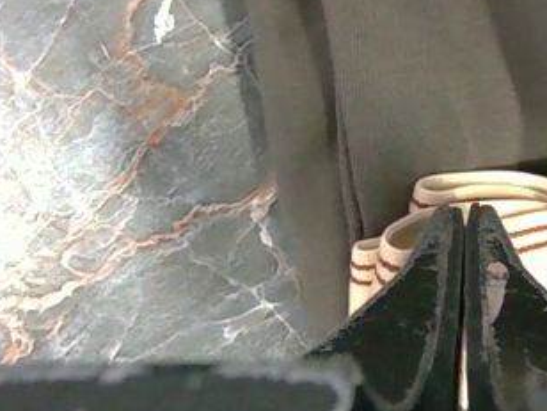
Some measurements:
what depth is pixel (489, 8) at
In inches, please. Estimated at 5.9in.
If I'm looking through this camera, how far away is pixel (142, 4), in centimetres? It's 15.2cm away.
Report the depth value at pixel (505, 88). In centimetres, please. Depth: 15.4cm.
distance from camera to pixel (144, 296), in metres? Approximately 0.164m.
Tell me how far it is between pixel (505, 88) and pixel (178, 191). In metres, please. That's roughly 0.069m.
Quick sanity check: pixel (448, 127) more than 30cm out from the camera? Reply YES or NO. NO
